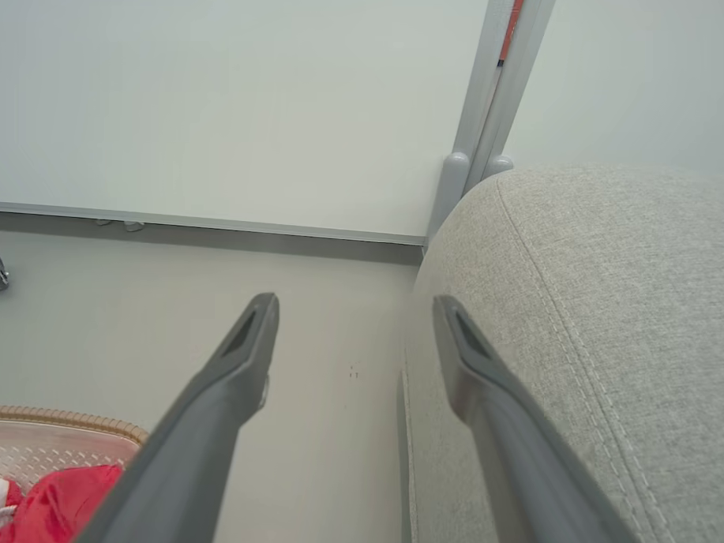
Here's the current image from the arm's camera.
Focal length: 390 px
does pixel (644,121) sit further than 200 millimeters away from the lens
(yes/no) -> yes
What distance separates pixel (130,299) from the camera? Reply in plain English. -> 616 millimeters.
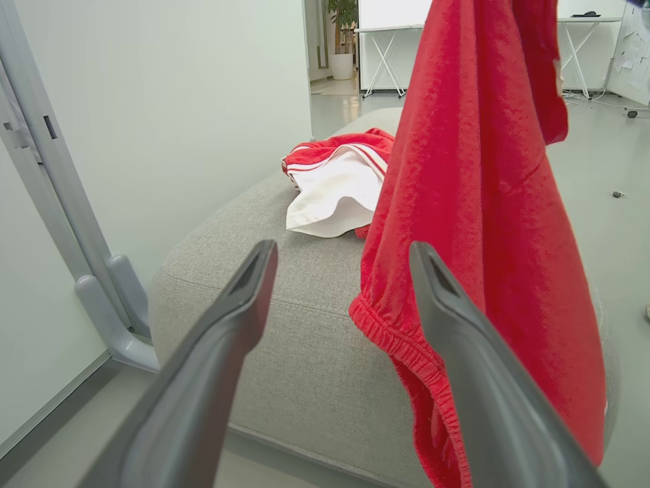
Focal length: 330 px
does pixel (325,427) sit further than 170 millimeters away from the lens
(yes/no) -> yes
What distance separates pixel (183,21) from the camera? Reply in plain English. -> 704 millimeters.
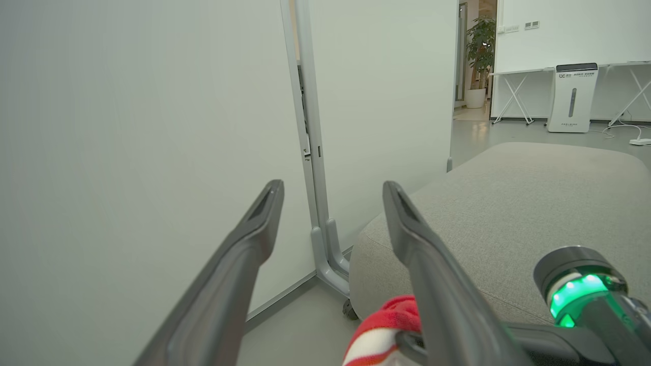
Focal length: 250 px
does pixel (312,212) sit further than 430 millimeters away from the lens
(yes/no) -> yes
What distance separates pixel (370,139) from the camera? Reply in plain English. -> 948 millimeters.
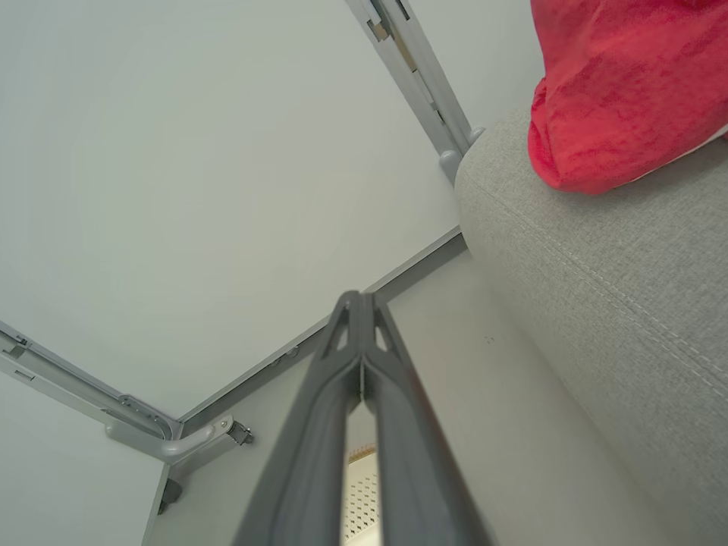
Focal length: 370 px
does pixel (720,523) sit further than 350 millimeters away from the lens
(yes/no) -> no
What distance separates pixel (630,180) from the camera? Reply in plain English. -> 238 millimeters.
